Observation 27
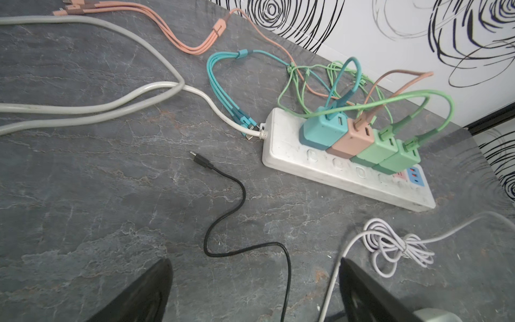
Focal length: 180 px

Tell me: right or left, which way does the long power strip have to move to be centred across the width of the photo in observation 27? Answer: left
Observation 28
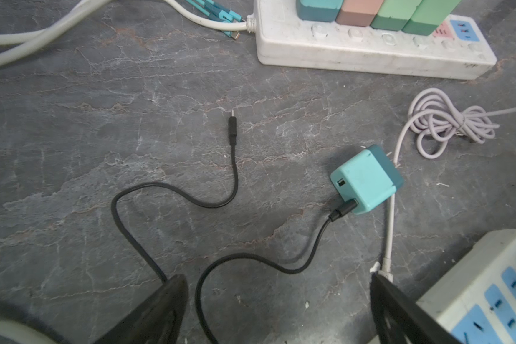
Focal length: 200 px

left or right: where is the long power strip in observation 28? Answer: right
